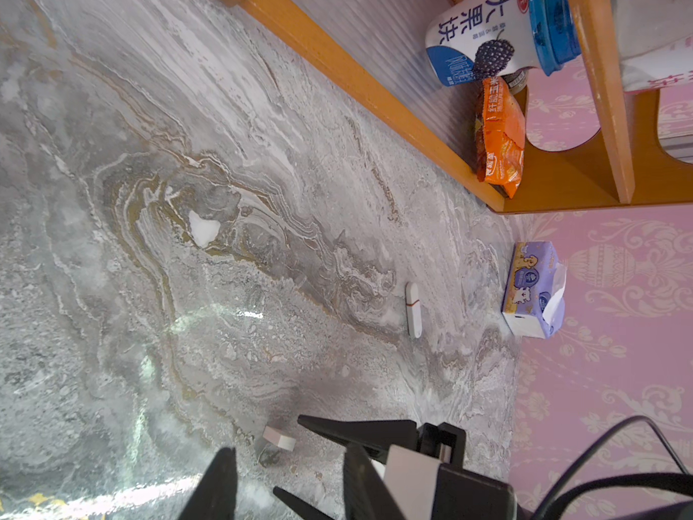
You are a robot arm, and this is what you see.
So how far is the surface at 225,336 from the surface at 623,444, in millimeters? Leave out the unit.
793
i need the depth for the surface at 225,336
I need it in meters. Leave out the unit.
0.20
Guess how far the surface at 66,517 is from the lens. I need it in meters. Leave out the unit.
0.14
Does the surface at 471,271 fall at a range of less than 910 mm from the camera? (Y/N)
Y
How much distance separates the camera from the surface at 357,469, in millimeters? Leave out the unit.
83
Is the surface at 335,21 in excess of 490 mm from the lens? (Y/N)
N
